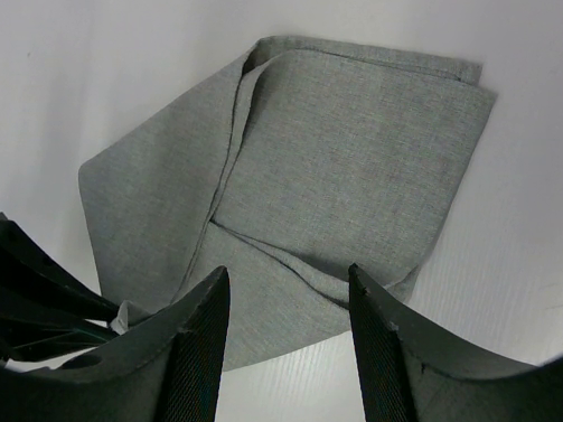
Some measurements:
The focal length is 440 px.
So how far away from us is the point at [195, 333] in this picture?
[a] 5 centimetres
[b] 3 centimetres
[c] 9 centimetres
c

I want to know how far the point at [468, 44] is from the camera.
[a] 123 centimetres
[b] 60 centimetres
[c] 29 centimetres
c

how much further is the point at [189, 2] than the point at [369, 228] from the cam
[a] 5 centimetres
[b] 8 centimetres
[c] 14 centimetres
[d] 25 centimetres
b

